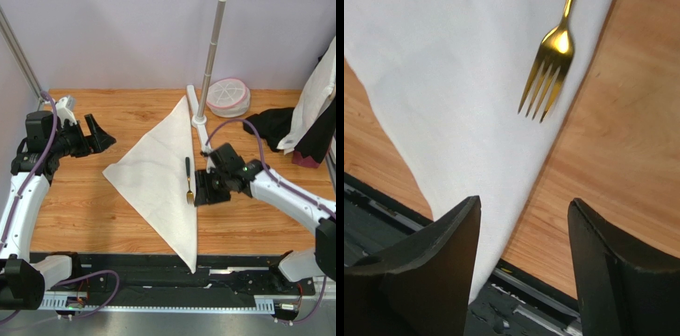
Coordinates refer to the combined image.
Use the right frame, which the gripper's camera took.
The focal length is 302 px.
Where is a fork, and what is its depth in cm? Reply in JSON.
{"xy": [548, 66], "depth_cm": 20.0}
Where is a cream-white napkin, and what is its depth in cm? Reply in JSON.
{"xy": [453, 77], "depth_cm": 23.0}
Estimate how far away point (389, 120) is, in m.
0.272
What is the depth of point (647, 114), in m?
0.193
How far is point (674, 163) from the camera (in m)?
0.201
